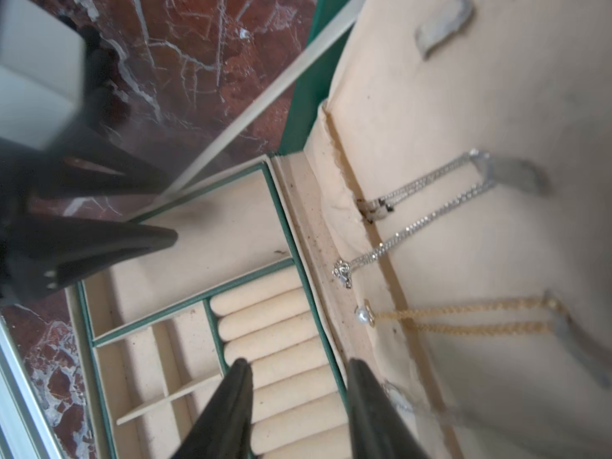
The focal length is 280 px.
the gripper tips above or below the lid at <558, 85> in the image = below
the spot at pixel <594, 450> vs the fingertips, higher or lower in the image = lower
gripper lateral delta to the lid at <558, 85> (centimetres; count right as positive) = 5.6
